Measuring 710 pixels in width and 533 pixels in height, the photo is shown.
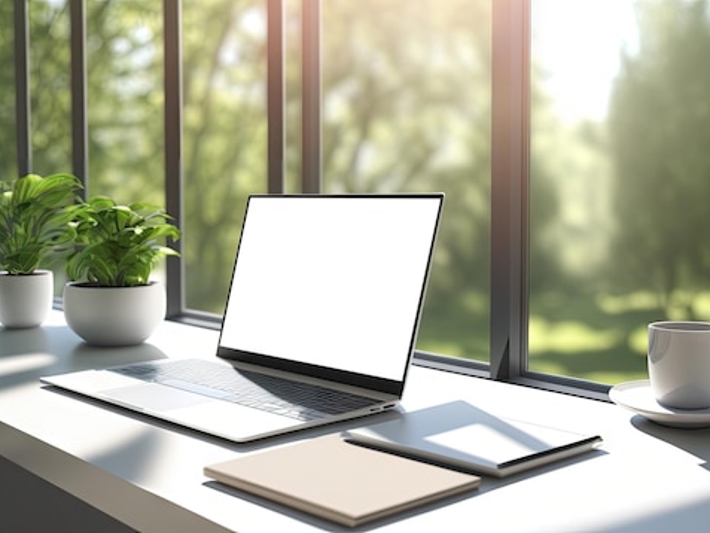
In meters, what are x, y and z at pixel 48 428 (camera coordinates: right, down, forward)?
(-0.35, 0.18, 1.07)

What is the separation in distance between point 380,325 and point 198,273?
12.2 metres

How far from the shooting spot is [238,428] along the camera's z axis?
1.02m

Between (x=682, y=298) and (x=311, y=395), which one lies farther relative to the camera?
(x=682, y=298)

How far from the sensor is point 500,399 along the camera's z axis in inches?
47.7

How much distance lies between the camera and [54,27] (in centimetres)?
1138

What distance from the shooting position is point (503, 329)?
4.77ft

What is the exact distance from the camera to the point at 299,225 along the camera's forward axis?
4.66 feet

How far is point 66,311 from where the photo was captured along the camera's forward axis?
5.58 feet

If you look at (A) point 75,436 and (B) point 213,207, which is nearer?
(A) point 75,436

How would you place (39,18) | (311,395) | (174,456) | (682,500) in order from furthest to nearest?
(39,18) > (311,395) > (174,456) > (682,500)

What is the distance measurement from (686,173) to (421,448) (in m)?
13.1

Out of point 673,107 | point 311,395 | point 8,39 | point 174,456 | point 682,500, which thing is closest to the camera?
point 682,500

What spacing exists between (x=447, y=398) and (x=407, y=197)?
0.90 ft

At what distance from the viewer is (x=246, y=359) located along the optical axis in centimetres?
143

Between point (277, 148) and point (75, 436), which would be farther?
point (277, 148)

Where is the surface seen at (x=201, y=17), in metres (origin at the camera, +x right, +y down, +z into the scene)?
(-2.21, -3.60, 13.61)

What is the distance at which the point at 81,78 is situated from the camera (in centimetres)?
262

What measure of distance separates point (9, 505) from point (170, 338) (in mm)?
627

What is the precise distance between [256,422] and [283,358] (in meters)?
0.31

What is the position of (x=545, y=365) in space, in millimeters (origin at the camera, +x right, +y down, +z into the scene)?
(2840, 1476, 13827)

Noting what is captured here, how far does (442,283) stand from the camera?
567 inches

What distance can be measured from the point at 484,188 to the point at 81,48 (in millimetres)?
11933
